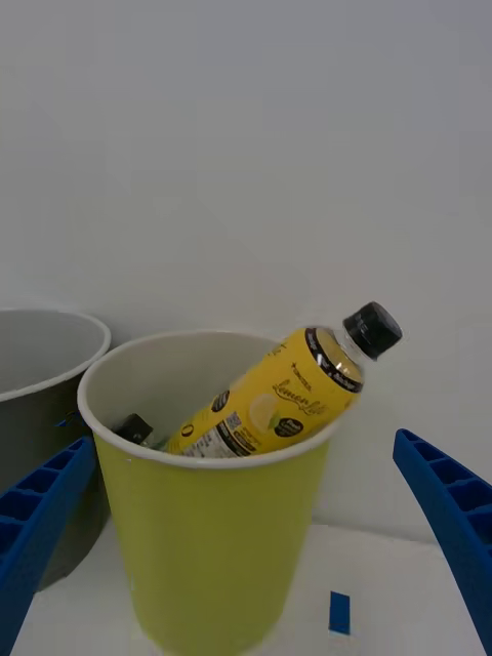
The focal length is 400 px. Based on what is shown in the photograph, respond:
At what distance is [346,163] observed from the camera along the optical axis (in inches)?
13.16

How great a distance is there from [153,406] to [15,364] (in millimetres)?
172

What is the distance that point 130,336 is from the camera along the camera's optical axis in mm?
434

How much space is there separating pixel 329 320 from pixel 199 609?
0.863 ft

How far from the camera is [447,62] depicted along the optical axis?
0.298m

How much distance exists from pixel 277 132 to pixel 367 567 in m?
0.440

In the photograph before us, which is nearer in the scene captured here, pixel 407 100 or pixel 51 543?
pixel 51 543

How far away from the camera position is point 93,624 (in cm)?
35.6

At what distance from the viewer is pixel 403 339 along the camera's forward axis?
1.242ft

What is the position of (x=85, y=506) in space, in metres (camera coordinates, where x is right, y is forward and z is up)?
(-0.160, 0.401, -0.179)

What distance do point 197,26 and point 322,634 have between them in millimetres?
532

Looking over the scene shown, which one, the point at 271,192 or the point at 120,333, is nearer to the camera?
the point at 271,192

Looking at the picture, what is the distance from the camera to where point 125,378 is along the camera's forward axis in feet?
1.192

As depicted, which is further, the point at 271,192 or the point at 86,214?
the point at 86,214

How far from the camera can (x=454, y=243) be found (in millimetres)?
340

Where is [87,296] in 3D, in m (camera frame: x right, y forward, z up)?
(-0.166, 0.424, 0.034)

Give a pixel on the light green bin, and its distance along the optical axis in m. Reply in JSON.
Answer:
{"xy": [210, 543], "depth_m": 0.268}

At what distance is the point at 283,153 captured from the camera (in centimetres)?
34.1

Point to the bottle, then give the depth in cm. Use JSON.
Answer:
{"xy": [277, 394], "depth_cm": 25.8}
